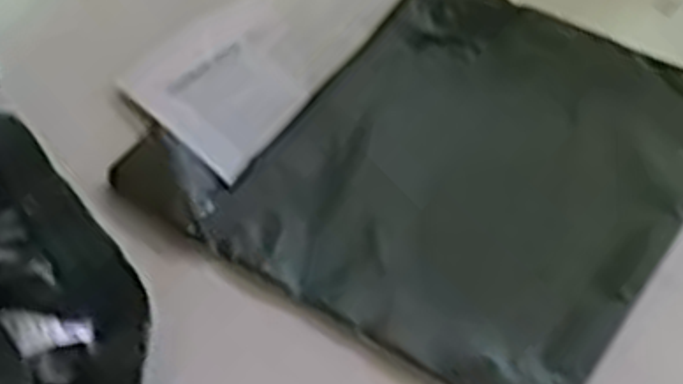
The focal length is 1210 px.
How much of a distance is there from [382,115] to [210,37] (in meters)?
0.122

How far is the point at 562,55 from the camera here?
757mm

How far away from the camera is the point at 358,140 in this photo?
2.355 ft

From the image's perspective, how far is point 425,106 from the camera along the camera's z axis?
2.404ft

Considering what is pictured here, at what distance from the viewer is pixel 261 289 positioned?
0.645 m

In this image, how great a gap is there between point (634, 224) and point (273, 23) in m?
0.260

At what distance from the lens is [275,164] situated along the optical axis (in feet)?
2.321

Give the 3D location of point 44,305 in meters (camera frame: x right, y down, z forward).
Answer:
(-0.150, 0.058, 0.631)

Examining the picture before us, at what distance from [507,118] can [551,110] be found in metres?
0.028

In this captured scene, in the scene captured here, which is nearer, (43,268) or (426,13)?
(43,268)

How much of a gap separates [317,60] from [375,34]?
1.66 inches

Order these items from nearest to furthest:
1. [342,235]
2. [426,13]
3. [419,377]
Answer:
[419,377], [342,235], [426,13]

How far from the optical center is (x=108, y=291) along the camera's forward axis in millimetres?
636

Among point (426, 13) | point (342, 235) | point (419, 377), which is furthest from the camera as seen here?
point (426, 13)

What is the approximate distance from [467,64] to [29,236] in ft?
0.919

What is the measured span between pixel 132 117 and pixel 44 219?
0.089m

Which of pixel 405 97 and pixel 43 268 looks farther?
pixel 405 97

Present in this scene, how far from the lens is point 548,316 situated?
646 mm

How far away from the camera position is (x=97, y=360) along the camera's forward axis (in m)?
0.619

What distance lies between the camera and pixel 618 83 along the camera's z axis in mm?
741

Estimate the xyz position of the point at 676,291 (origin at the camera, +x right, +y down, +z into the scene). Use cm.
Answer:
(18.5, 5.5, 65.6)

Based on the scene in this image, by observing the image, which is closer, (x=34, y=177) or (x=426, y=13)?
(x=34, y=177)

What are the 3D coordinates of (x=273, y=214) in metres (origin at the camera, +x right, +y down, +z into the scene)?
(-0.038, 0.012, 0.684)
